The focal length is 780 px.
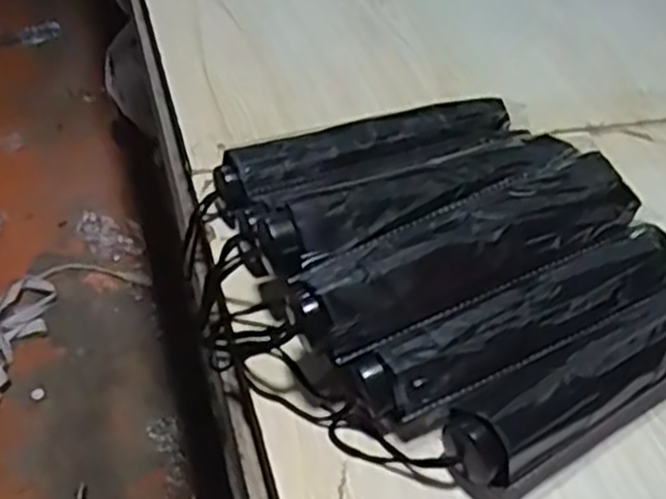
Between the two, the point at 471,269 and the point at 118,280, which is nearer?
the point at 471,269

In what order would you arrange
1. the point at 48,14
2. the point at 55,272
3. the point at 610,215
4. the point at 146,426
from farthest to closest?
1. the point at 48,14
2. the point at 55,272
3. the point at 146,426
4. the point at 610,215

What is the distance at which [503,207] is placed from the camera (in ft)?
1.609

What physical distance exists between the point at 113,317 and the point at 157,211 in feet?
0.794

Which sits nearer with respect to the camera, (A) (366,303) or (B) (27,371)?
(A) (366,303)

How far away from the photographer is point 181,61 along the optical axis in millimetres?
734

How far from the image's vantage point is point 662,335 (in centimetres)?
49.4

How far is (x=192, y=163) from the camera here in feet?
2.074

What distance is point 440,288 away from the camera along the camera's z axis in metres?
0.464

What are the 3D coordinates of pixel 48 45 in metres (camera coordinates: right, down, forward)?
(-0.700, -0.501, 1.945)

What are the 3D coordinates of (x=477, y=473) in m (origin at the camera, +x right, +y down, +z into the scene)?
(0.082, 0.126, 0.440)

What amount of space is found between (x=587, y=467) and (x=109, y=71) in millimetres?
1387

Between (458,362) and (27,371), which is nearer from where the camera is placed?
(458,362)

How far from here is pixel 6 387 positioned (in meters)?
1.328

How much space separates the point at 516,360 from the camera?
46.8 cm

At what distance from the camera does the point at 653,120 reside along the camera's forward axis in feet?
2.370

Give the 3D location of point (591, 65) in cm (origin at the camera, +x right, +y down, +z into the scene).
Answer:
(24.9, -17.8, 74.5)

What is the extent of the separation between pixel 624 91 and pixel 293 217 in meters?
0.407

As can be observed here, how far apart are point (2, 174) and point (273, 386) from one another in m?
1.389

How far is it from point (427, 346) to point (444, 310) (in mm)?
25

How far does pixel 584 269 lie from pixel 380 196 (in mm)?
139

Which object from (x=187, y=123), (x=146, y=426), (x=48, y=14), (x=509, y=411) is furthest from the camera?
(x=48, y=14)

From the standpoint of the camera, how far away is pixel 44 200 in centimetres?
158.4
